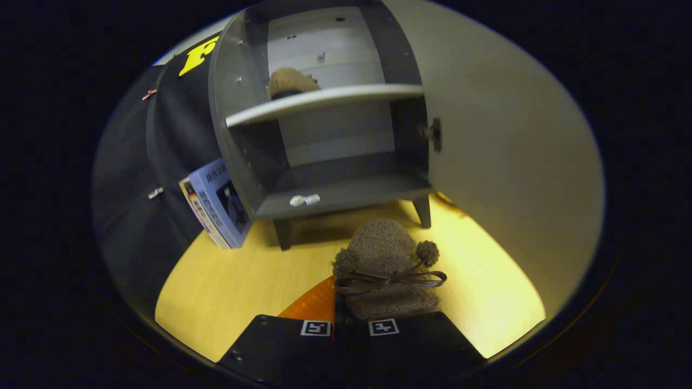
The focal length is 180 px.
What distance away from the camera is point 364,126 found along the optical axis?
0.51 m

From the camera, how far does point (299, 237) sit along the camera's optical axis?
40.5 centimetres

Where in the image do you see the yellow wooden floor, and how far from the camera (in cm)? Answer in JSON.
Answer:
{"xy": [227, 292], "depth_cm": 26.0}

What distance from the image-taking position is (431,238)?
0.34 meters

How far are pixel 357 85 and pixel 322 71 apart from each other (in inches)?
4.63

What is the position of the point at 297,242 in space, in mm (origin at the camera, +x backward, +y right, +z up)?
(-390, -123, -110)

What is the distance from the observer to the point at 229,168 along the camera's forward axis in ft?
0.82

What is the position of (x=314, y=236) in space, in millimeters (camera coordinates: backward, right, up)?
(-400, -82, -95)

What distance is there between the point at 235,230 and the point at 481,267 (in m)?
0.57

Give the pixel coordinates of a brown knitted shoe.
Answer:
[386,267]

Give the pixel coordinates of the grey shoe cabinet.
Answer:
(330, 197)

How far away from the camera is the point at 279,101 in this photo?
0.745 feet

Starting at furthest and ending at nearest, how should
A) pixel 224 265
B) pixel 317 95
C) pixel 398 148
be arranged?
pixel 398 148, pixel 224 265, pixel 317 95

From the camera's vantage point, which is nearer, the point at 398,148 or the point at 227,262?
the point at 227,262

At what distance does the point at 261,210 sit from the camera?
12.90 inches

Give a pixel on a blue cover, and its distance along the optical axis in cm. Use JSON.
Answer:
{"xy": [219, 202], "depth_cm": 35.6}

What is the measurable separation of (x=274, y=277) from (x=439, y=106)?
44.8 centimetres

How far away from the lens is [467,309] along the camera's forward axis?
17.3cm

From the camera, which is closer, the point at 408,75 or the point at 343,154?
the point at 408,75

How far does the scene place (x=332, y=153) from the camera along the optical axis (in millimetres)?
565

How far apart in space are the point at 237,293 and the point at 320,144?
532 mm
